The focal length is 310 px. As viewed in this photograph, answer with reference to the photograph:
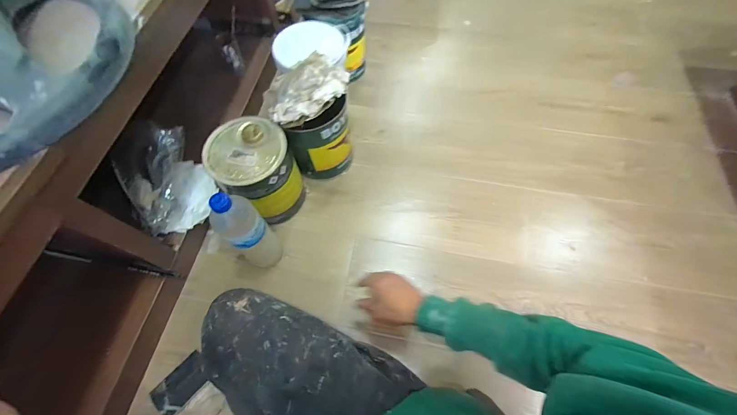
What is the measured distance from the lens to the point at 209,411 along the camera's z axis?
23.20 inches

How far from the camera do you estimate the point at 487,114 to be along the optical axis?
2.906ft

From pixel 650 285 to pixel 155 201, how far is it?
3.623 feet

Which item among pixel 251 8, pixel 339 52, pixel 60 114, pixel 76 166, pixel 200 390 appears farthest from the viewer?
pixel 251 8

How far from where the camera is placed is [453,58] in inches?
37.72

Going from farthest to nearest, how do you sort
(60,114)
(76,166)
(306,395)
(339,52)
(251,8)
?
1. (251,8)
2. (339,52)
3. (306,395)
4. (76,166)
5. (60,114)

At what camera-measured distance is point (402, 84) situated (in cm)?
94.8

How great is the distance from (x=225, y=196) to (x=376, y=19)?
1152mm

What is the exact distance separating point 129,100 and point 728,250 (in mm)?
1205

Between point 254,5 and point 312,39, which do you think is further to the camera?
point 254,5

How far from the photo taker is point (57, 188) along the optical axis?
0.391 metres

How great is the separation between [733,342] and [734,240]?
22.2 cm

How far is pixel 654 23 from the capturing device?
1145 mm

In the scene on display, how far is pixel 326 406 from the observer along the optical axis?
1.572ft

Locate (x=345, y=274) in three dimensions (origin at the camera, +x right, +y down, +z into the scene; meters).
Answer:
(-0.056, 0.160, 0.750)

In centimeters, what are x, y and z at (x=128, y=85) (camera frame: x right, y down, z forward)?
(-34.6, -17.5, 44.9)

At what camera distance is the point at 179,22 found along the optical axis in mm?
574

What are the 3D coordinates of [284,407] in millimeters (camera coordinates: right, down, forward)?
(-126, 301, 469)

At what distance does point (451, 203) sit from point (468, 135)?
19.7 cm

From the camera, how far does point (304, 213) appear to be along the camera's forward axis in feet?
2.547

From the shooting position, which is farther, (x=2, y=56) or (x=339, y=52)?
(x=339, y=52)

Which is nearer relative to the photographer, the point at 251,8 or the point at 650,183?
the point at 650,183

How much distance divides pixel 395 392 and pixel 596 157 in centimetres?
77.3
